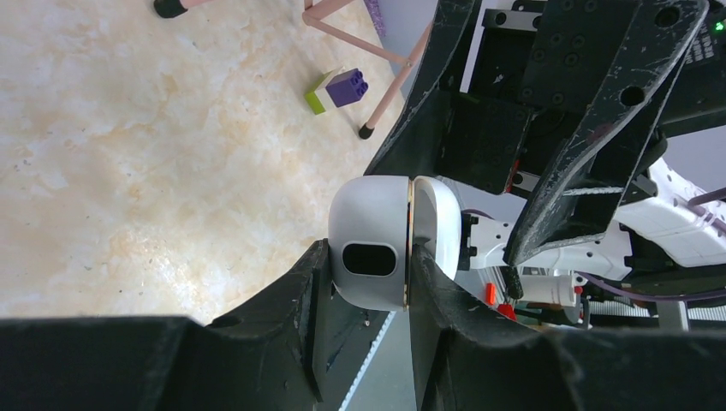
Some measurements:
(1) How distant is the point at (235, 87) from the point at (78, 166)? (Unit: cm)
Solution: 18
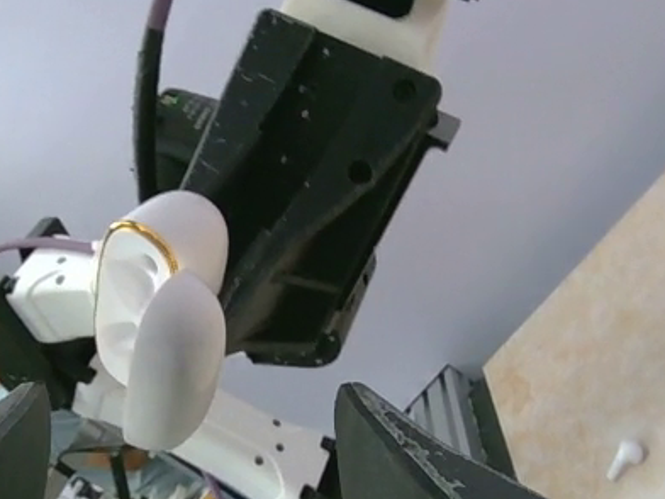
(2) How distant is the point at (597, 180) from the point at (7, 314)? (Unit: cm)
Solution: 60
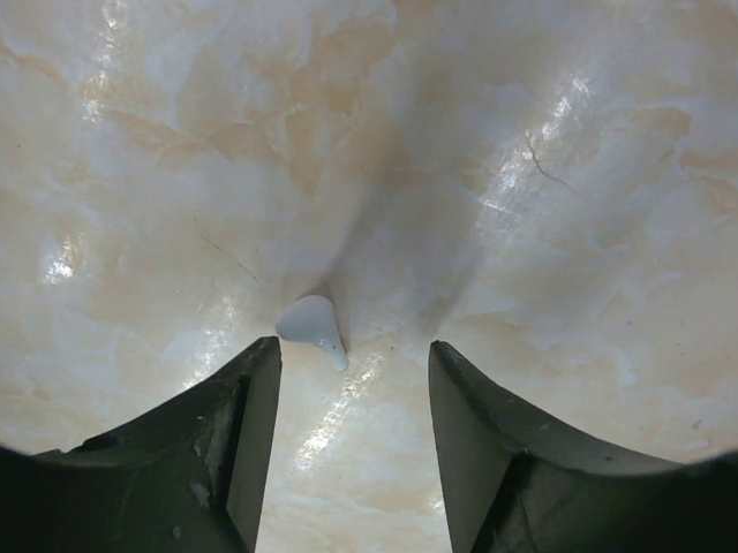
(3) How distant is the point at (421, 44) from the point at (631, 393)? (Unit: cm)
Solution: 13
